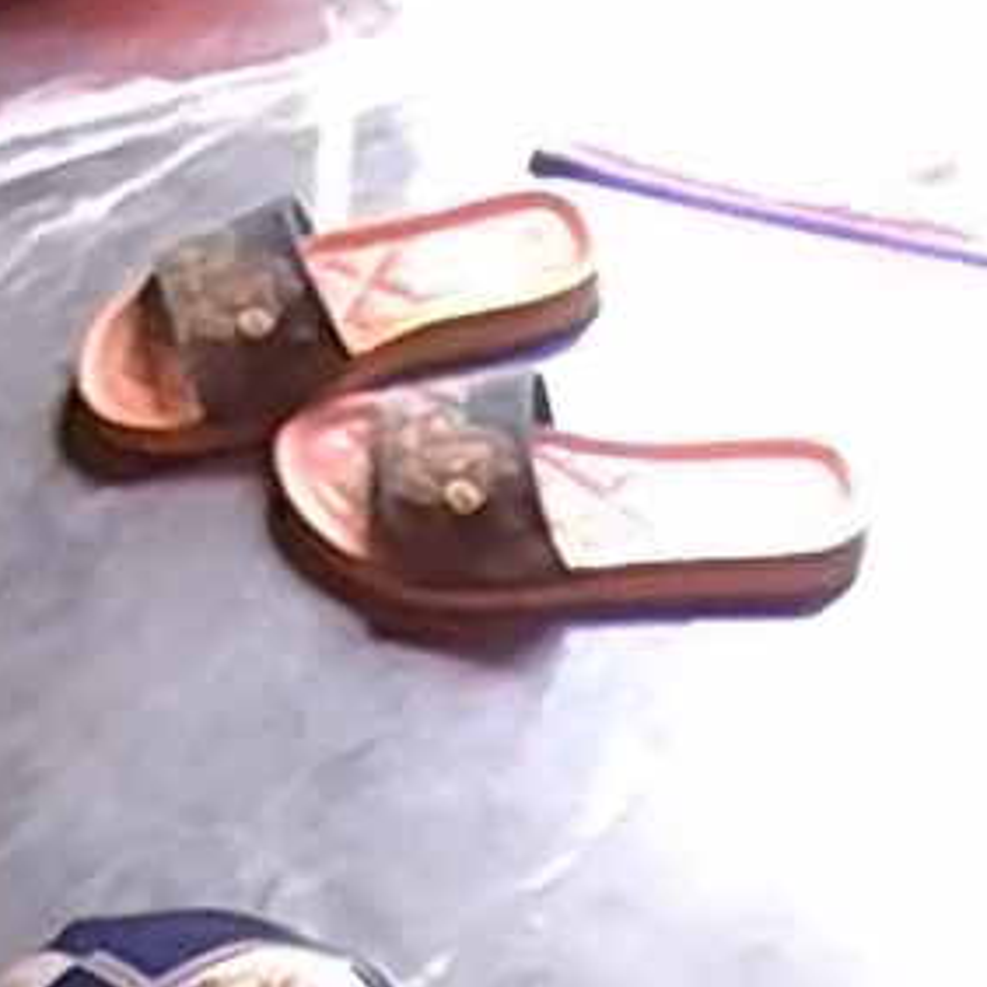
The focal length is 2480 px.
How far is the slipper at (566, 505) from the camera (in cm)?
94.5
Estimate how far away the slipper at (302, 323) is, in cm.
101.1
